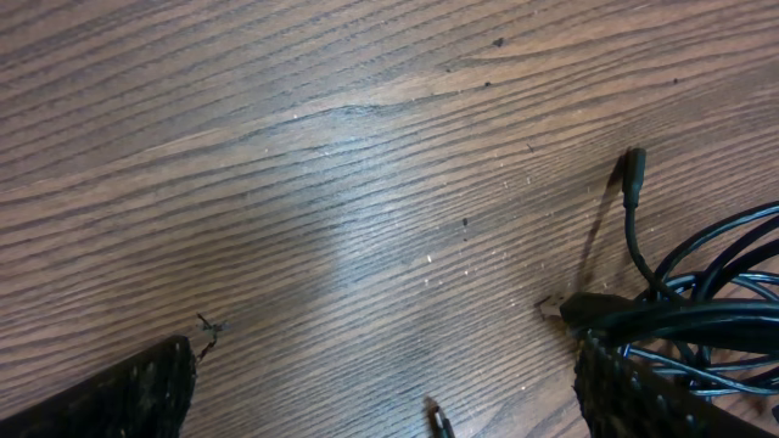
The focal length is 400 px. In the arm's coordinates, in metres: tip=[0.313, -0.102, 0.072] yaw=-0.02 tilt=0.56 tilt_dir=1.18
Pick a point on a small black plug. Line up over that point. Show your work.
Small black plug: pixel (637, 153)
Spot straight below the gripper: (347, 306)
Offset right in the picture ~ 0.150 m
Offset up in the picture ~ 0.076 m
Picture right, in the arm's axes = (cos(yaw), sin(yaw)) = (cos(-0.02), sin(-0.02)) = (1.000, -0.020)
Picture up, in the arm's axes = (-sin(yaw), cos(yaw)) = (0.020, 1.000)
Move = offset right * picture right + offset up * picture up = 0.150 * (1.000, -0.020) + 0.076 * (0.020, 1.000) = (0.152, 0.073) m
New position = tip + move = (0.313, -0.102) + (0.152, 0.073) = (0.465, -0.029) m
Distance to move = sqrt(0.152**2 + 0.073**2) = 0.169 m
Lined up before the move (within 0.02 m)? 0.169 >= 0.02, so no
